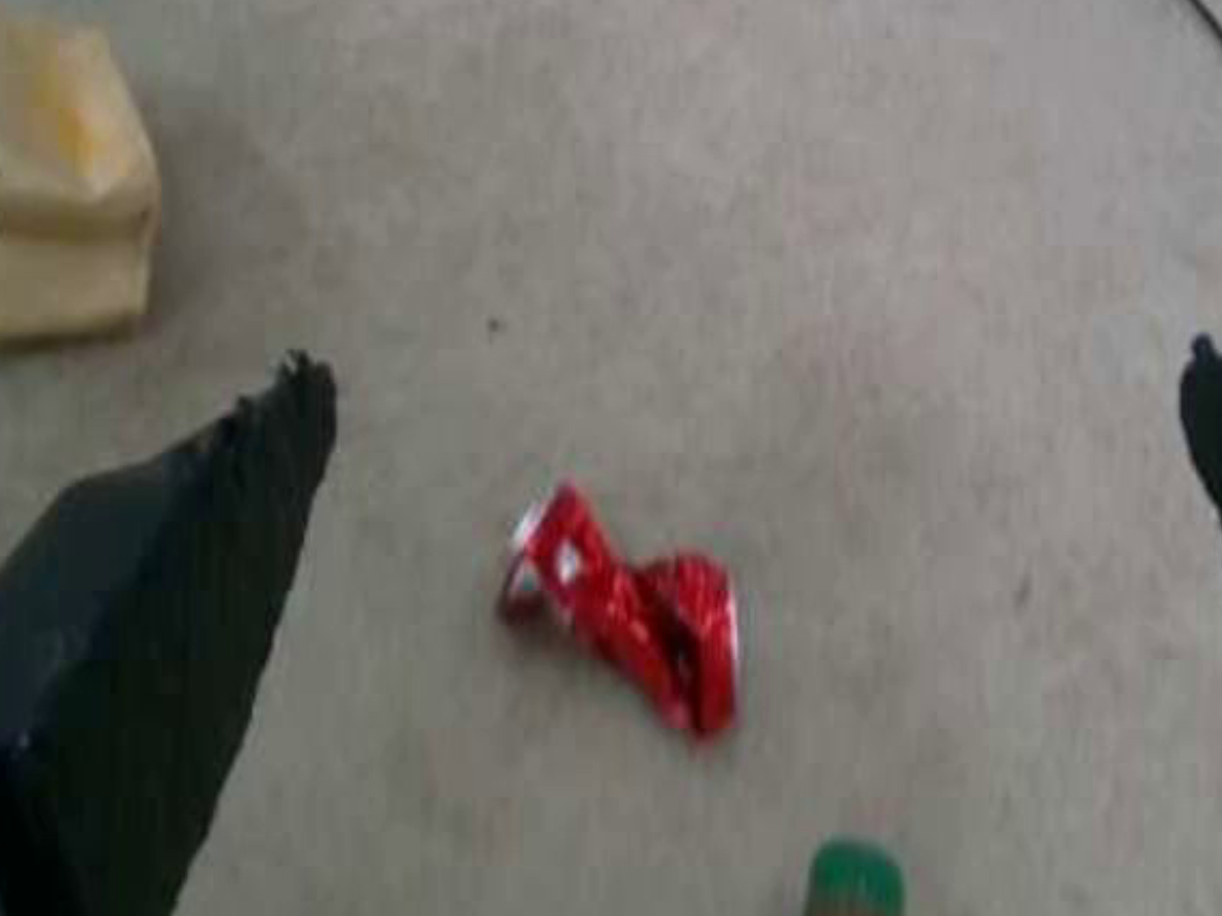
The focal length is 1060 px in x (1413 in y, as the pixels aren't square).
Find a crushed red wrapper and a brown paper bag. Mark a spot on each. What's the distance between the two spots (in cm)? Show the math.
Crushed red wrapper: pixel (660, 619), depth ≈ 47.3 cm
Brown paper bag: pixel (50, 199), depth ≈ 52.5 cm
Difference in the image plane ≈ 34.2 cm
Depth difference = 52.5 - 47.3 = 5.2 cm
Total distance = sqrt(difference in the image plane^2 + depth difference^2) = sqrt(34.2^2 + 5.2^2) = 34.6 cm
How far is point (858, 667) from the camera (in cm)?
51.9
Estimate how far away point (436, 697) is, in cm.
48.2
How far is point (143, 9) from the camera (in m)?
0.720
